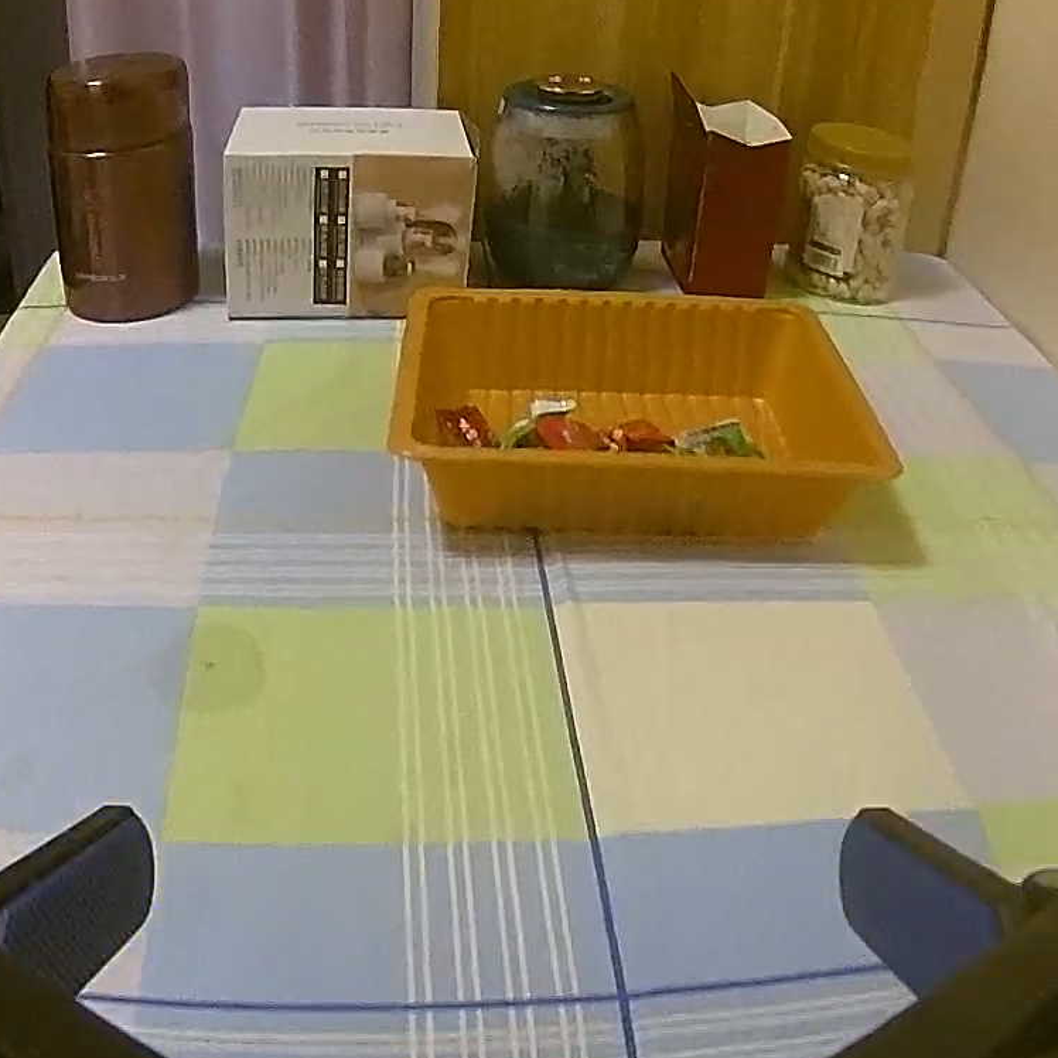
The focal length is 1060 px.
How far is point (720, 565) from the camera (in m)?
0.560
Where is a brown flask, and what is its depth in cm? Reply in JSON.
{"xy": [120, 190], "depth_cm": 69.8}
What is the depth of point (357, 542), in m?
0.562
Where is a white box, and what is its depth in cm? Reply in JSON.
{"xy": [351, 214], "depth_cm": 72.4}
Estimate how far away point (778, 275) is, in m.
0.879
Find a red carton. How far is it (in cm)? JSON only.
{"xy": [722, 190], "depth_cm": 76.0}
